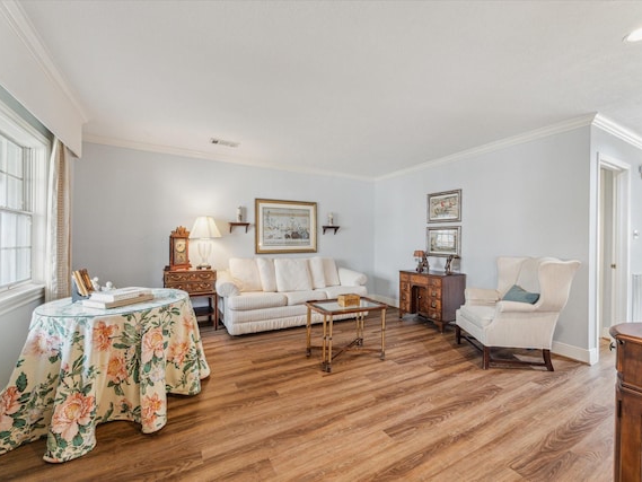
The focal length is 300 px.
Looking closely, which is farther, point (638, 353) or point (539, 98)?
point (539, 98)

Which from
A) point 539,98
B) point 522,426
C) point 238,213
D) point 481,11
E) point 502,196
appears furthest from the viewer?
point 238,213

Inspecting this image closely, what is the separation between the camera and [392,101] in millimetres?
2708

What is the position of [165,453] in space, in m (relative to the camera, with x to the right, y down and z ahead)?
(-0.90, 1.23, 1.69)

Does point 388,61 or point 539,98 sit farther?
point 539,98

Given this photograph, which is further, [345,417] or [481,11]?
[345,417]

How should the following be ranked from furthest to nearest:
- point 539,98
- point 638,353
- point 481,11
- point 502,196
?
point 502,196
point 539,98
point 481,11
point 638,353

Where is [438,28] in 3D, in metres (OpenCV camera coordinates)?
(0.70, -1.26, 1.78)

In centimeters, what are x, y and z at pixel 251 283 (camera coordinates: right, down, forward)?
(-104, 63, 432)

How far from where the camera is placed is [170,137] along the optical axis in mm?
3657

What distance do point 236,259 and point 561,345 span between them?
4152 millimetres

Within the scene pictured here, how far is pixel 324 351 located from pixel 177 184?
3088 mm

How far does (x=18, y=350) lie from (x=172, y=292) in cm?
115

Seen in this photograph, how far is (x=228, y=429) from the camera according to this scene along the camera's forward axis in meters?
1.92

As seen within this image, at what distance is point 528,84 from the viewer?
2.41 meters

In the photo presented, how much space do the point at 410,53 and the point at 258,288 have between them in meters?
3.43

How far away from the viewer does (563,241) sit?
3.22m

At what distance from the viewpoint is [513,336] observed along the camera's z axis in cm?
287

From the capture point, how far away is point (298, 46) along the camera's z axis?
76.1 inches

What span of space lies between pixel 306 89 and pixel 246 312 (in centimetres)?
261

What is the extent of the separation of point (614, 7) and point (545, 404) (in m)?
2.58

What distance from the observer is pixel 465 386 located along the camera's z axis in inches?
99.2

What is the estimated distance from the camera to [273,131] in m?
3.45
